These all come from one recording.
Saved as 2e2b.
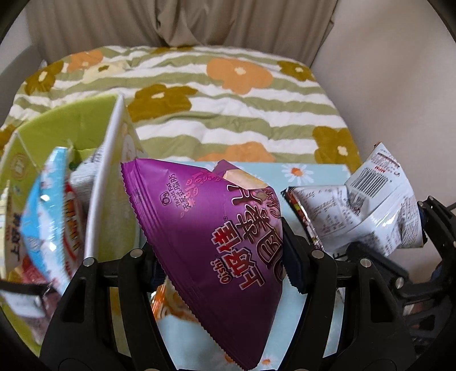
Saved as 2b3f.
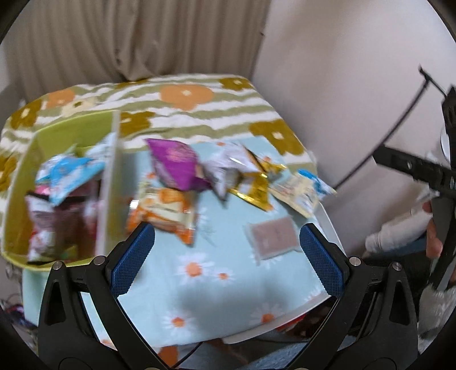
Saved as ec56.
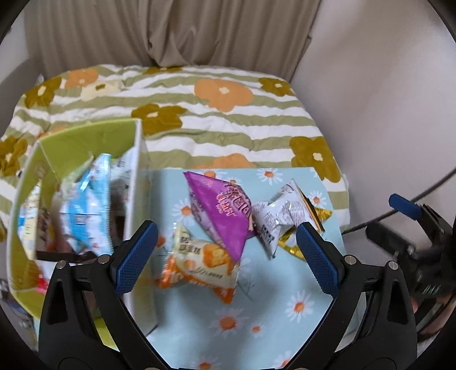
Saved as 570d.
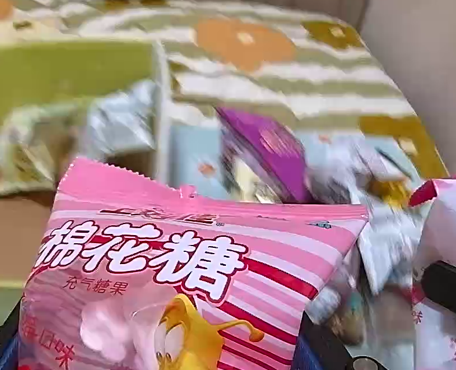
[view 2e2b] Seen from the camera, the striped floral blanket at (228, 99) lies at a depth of 591 mm.
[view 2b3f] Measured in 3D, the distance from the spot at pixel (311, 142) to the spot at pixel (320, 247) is 885 mm.
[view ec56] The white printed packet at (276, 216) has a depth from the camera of 250 mm.
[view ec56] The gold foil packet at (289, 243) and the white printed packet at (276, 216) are 87 mm apart.
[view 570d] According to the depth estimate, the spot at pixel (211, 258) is 102 mm from the camera.
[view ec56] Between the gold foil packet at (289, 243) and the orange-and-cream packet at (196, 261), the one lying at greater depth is the gold foil packet.
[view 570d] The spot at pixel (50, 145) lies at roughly 351 mm from the camera.
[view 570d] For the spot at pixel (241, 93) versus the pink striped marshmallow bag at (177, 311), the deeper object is the spot at pixel (241, 93).
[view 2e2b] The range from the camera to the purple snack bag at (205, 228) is 72 mm.
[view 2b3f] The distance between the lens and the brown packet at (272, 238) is 302 mm.
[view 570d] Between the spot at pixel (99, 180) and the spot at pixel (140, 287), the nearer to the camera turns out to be the spot at pixel (140, 287).
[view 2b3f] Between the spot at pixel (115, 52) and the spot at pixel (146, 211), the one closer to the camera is the spot at pixel (146, 211).
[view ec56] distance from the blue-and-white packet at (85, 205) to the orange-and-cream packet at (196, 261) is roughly 165 mm
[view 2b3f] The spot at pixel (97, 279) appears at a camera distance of 50 mm.
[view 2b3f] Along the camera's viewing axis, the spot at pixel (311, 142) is 843 mm out.
